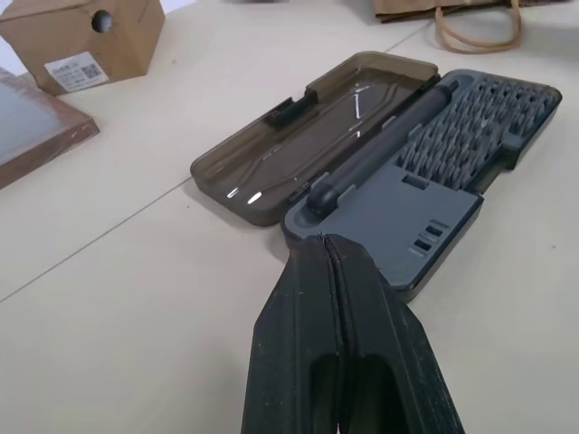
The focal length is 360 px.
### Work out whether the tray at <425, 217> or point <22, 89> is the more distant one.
Point <22, 89>.

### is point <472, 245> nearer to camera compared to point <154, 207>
Yes.

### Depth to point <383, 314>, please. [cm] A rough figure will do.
Approx. 6 centimeters.

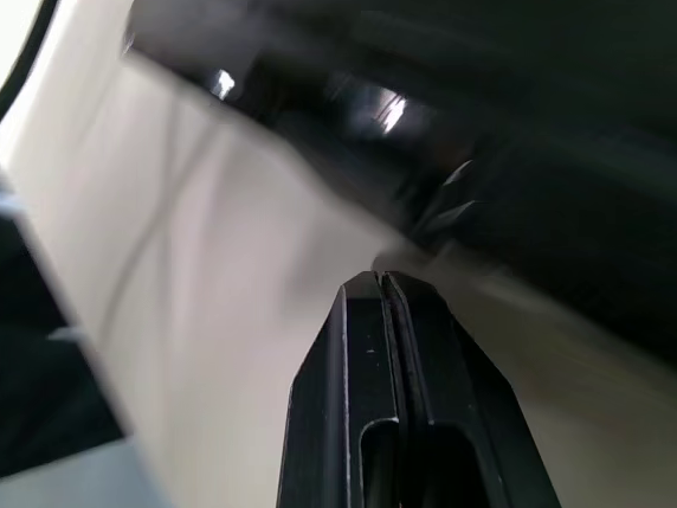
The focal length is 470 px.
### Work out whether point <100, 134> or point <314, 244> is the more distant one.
Point <100, 134>.

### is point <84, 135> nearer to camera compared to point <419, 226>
No.

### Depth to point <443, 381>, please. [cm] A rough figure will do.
Approx. 6 centimeters.

